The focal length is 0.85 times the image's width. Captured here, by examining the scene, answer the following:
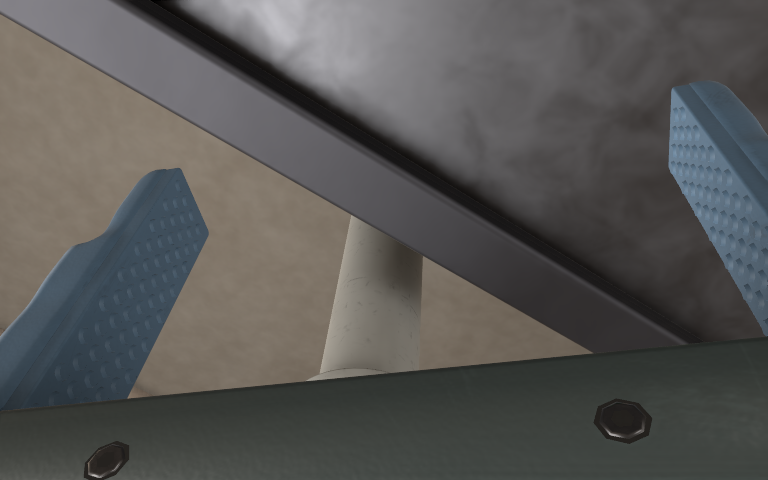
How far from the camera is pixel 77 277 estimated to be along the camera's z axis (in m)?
0.122

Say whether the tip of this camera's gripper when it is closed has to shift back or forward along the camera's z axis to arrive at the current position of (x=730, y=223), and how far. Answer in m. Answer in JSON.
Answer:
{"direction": "back", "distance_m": 0.042}

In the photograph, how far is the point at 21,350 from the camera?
0.106 metres

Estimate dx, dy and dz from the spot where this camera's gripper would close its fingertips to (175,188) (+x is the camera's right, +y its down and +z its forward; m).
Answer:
(-0.056, 0.005, 0.000)

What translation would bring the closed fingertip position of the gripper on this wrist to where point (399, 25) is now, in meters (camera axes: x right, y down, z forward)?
(0.006, -0.172, 0.424)

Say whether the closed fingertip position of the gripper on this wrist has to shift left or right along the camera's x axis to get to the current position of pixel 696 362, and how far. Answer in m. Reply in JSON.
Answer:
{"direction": "right", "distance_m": 0.021}

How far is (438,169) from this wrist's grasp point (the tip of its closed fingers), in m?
0.510

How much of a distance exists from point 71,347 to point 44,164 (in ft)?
5.602

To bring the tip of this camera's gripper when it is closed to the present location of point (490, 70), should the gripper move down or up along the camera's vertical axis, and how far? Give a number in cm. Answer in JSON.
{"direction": "up", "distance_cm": 13.7}

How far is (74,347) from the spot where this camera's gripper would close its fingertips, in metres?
0.081

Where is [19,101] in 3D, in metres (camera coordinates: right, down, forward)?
(-0.846, -0.321, 1.516)

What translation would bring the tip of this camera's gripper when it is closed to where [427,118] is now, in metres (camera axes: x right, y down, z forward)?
(0.034, -0.099, 0.474)

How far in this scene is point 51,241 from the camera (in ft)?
5.748

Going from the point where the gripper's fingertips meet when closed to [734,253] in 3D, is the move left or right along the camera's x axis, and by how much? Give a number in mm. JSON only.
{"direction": "right", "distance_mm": 52}

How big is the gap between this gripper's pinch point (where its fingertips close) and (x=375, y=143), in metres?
0.483

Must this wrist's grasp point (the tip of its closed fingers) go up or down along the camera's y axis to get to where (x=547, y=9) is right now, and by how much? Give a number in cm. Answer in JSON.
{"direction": "up", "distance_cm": 18.0}

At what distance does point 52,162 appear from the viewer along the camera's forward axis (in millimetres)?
1606

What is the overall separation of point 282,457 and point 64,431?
2.7 centimetres

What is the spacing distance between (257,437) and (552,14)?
1.847 feet

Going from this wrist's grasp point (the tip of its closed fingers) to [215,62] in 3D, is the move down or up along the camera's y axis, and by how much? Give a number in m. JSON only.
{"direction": "up", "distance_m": 0.138}
